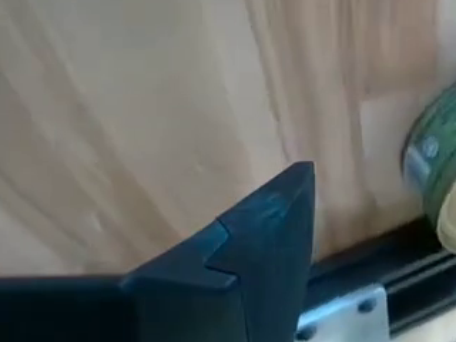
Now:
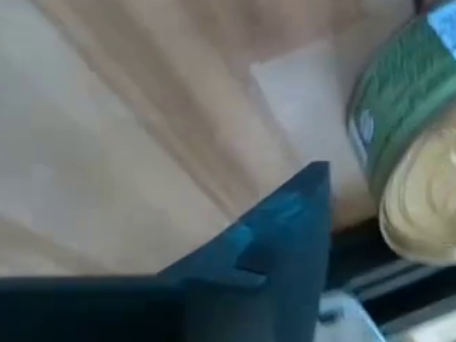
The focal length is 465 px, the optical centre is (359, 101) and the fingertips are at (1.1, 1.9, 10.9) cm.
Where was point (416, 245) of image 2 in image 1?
out of view
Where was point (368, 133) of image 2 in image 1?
[432, 151]
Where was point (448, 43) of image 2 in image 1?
out of view
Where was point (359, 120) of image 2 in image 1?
[422, 143]
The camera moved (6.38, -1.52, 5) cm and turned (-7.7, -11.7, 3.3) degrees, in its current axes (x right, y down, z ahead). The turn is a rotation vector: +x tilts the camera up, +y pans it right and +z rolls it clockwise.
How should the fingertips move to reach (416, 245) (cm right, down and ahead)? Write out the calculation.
In image 1: out of view, so can't triangulate
Depth by eye ≈ 13.5 cm
Right of the camera = (x - centre x) * depth / focal length = (416 - 359) * 13.5 / 465 = 1.7 cm
Down from the camera = (y - centre y) * depth / focal length = (245 - 101) * 13.5 / 465 = 4.2 cm
From the fingertips = (right, down, depth) - fingertips = (1.7, 4.2, 13.5) - (1.1, 1.9, 10.9) = (0.6, 2.3, 2.6) cm
Would the fingertips close on that exact spot? no
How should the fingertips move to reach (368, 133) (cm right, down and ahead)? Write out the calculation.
In image 1: (432, 151)
Lens distortion: small
Corrected for the turn = (432, 151) rotated by (7.7, 11.7, -3.3) degrees = (535, 82)
Disparity in x = 535 - 368 = 167 px
Pixels from centre = 535 - 359 = 176 px
Depth = (focal length * move right - pixels from centre * move ahead) / disparity = (465 * 6.38 - 176 * 5) / 167 = (2966.7 - 880) / 167 = 2086.7 / 167 = 12.5 cm
Right of the camera = (x - centre x) * depth / focal length = (368 - 359) * 12.5 / 465 = 0.2 cm
Down from the camera = (y - centre y) * depth / focal length = (133 - 101) * 12.5 / 465 = 0.9 cm
From the fingertips = (right, down, depth) - fingertips = (0.2, 0.9, 12.5) - (1.1, 1.9, 10.9) = (-0.9, -1.0, 1.6) cm
Would the fingertips close on that exact spot? no
